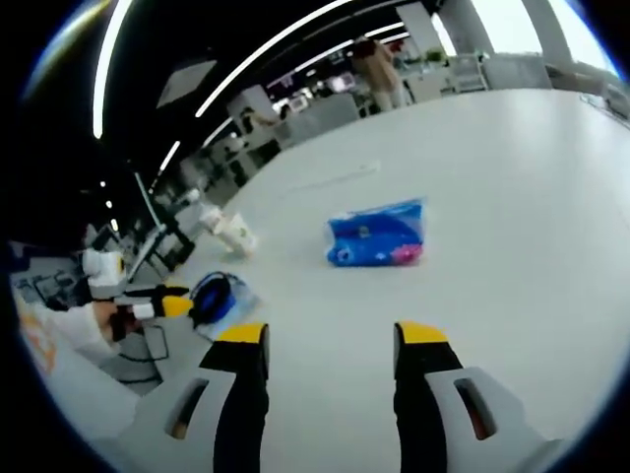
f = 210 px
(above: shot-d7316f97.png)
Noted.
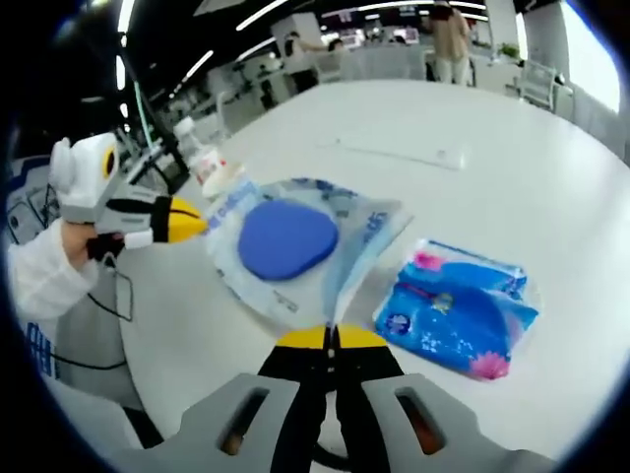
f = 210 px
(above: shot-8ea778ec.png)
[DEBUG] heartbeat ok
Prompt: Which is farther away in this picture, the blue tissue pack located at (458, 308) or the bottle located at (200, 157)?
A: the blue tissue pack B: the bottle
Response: B

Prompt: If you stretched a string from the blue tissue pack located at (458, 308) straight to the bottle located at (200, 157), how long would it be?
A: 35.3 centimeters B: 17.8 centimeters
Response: A

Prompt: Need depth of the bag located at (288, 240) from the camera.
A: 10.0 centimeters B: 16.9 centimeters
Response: B

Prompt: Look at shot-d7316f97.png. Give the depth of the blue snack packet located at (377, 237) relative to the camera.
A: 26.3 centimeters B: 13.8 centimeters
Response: A

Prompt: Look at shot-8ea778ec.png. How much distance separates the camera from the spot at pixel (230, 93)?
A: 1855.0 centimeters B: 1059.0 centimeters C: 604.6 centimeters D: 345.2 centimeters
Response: D

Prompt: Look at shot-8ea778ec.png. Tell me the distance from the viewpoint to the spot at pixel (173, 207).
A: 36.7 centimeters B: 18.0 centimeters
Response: B

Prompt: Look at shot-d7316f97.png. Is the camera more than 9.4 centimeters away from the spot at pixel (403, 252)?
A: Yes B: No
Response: A

